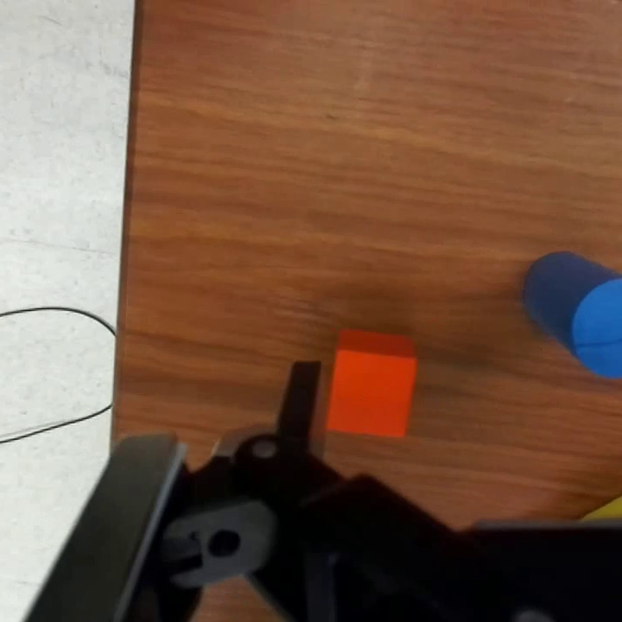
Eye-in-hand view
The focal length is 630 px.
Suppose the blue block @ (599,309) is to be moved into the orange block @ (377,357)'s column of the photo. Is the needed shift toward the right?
No.

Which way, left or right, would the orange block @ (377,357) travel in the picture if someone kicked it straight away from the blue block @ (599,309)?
Left.

